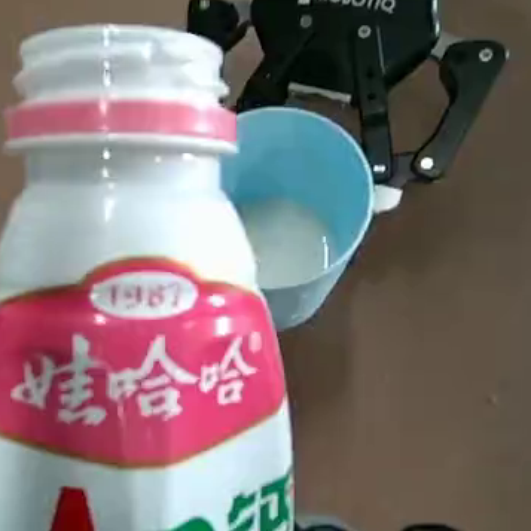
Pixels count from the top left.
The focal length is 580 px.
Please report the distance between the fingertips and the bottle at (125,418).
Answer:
8.1 cm
